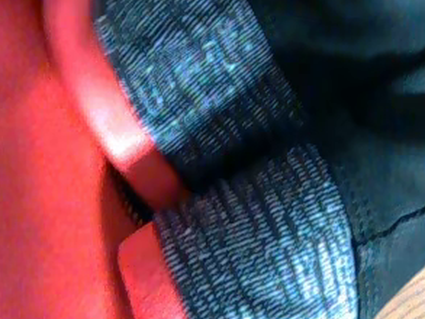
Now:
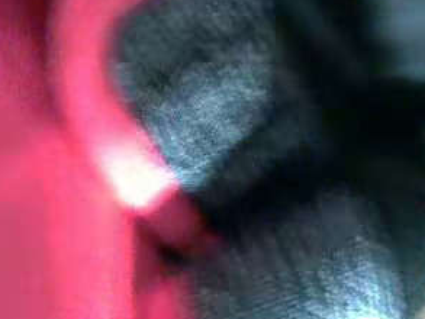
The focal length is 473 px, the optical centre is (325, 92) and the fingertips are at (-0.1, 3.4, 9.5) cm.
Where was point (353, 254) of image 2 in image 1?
[323, 197]
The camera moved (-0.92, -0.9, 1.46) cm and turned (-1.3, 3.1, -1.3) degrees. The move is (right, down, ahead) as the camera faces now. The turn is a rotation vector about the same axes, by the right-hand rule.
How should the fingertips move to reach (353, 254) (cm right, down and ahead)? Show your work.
In image 1: (323, 197)
Lens distortion: small
With the camera's turn undone = (323, 197) rotated by (1.3, -3.1, 1.3) degrees = (295, 186)
Parallax in y = 186 - 254 = -68 px
Pixels from centre = 186 - 92 = 94 px
Depth = (focal length · move down - pixels from centre · move ahead) / parallax = (473 · (-0.9) - 94 · 1.46) / (-68) = (-425.7 - 137.24) / (-68) = -562.94 / (-68) = 8.3 cm
Right of the camera = (x - centre x) · depth / focal length = (353 - 325) · 8.3 / 473 = 0.5 cm
Down from the camera = (y - centre y) · depth / focal length = (254 - 92) · 8.3 / 473 = 2.8 cm
From the fingertips = (right, down, depth) - fingertips = (0.5, 2.8, 8.3) - (-0.1, 3.4, 9.5) = (0.6, -0.6, -1.2) cm
Between the fingers? maybe
